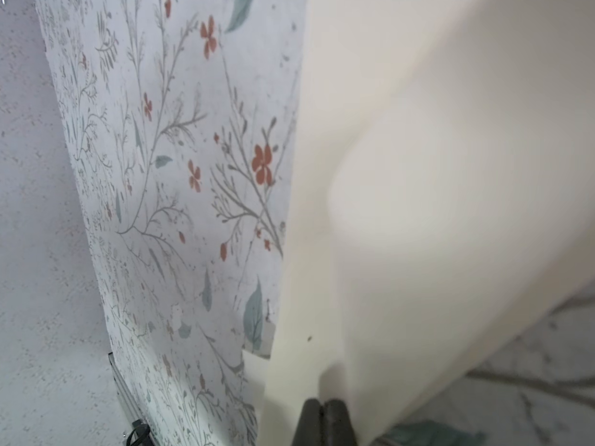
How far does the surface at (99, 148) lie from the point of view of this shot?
0.322m

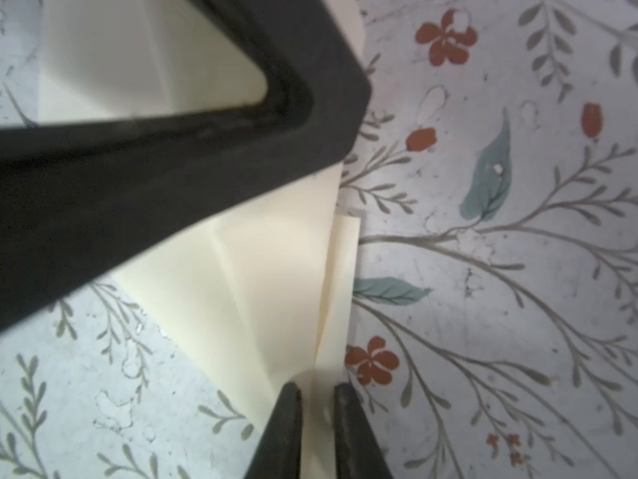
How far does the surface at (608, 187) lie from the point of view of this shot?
0.089m

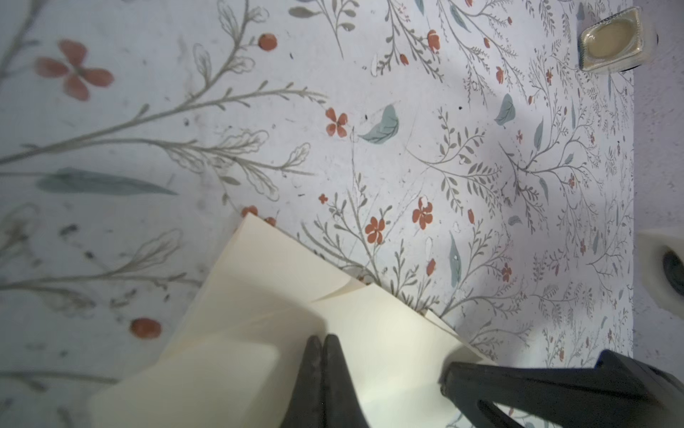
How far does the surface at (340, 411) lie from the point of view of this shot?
0.062m

